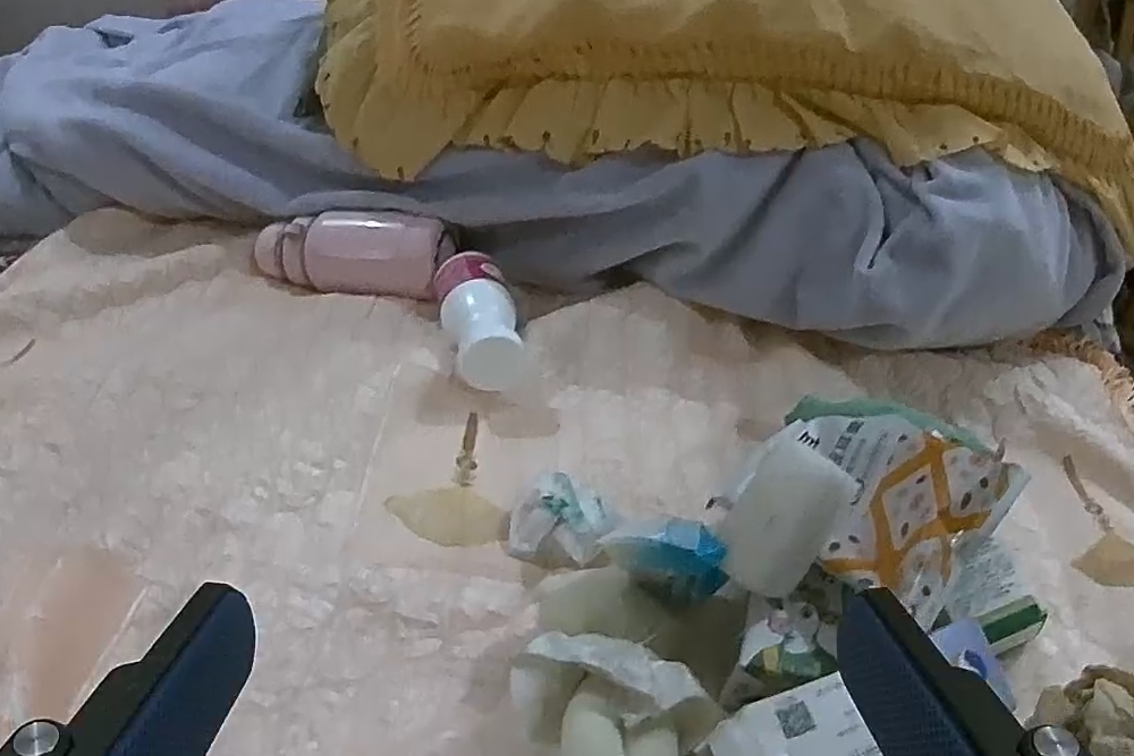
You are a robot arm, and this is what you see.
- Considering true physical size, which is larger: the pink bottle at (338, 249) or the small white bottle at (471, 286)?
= pink bottle
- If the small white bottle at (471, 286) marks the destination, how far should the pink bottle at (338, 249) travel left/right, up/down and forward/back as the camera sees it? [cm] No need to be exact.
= right: 11 / down: 4 / back: 6
